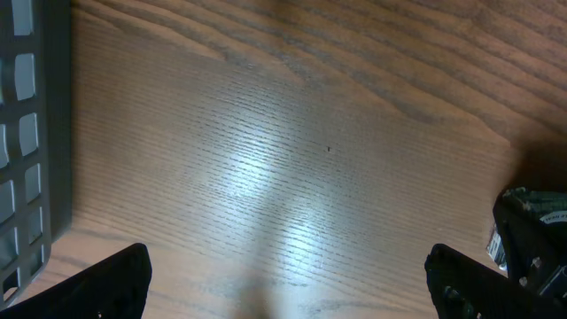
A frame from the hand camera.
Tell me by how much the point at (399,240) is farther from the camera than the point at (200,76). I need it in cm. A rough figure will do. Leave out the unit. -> 4
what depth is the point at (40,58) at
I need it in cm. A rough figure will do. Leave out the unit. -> 17
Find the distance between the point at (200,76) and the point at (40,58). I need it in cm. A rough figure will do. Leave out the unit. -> 9
